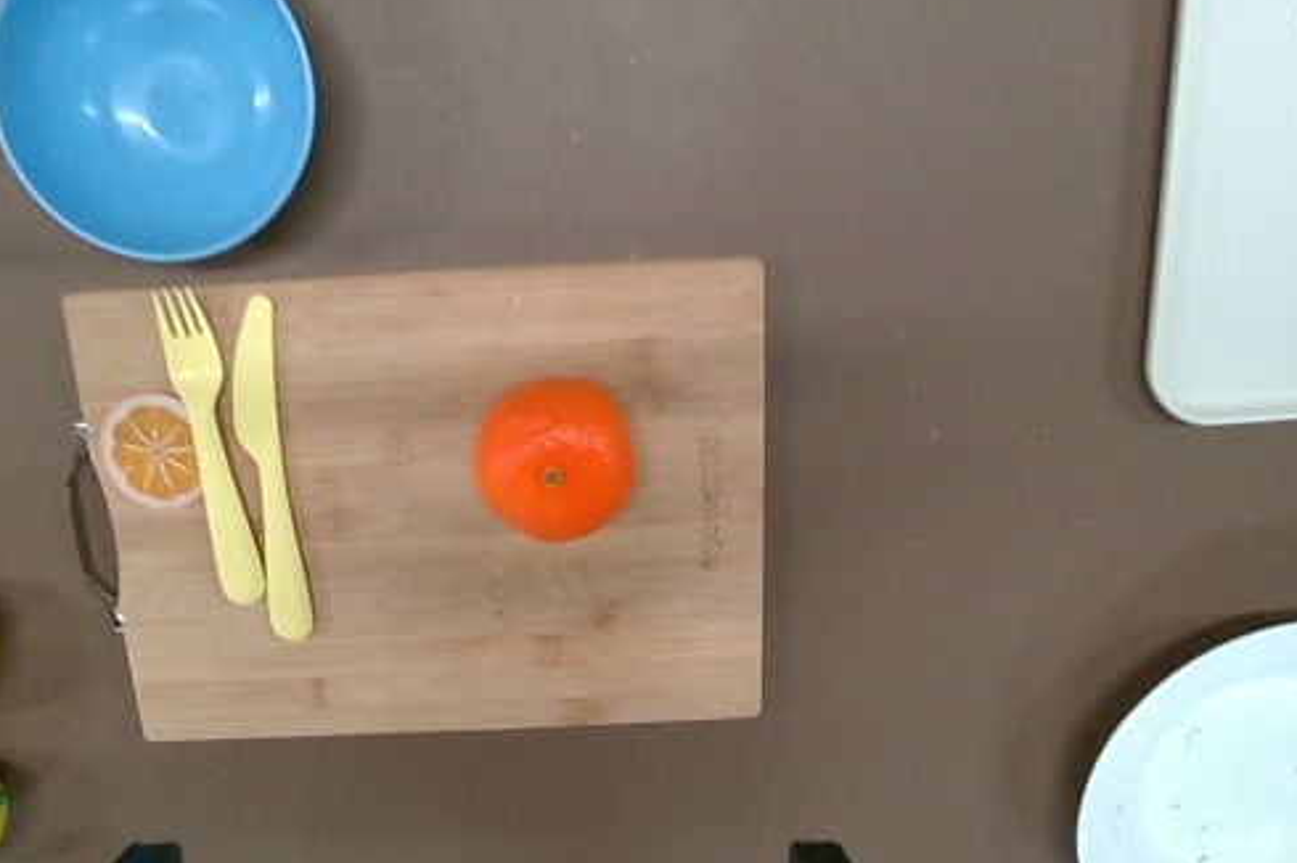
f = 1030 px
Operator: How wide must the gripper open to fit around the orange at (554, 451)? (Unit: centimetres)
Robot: 6.9 cm
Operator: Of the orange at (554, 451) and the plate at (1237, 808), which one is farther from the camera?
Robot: The plate
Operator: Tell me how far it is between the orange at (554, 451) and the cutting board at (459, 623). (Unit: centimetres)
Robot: 13.2 cm
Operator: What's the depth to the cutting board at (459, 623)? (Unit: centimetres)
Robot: 52.9 cm
